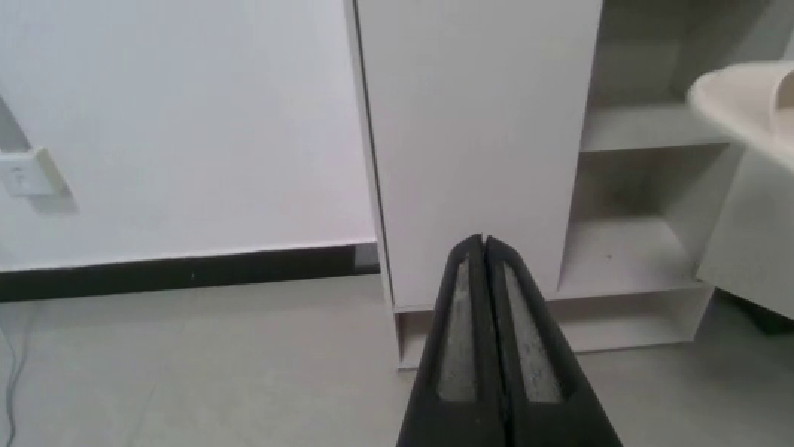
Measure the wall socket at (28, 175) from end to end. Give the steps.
Physical size ≈ 6.3 cm
Opposite edges: (24, 153), (32, 195)
Size in pixels = √((32 − 24)² + (195 − 153)²) = 43 px
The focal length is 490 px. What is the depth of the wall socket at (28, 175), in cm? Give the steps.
Depth = focal length × physical size ÷ size in pixels = 490 × 6.3 ÷ 43 = 71.8 cm
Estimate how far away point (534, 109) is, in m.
0.48
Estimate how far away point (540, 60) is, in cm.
45.6
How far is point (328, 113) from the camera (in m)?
0.71
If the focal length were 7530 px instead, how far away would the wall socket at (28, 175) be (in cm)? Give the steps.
Depth = focal length × physical size ÷ size in pixels = 7530 × 6.3 ÷ 43 = 1103.2 cm
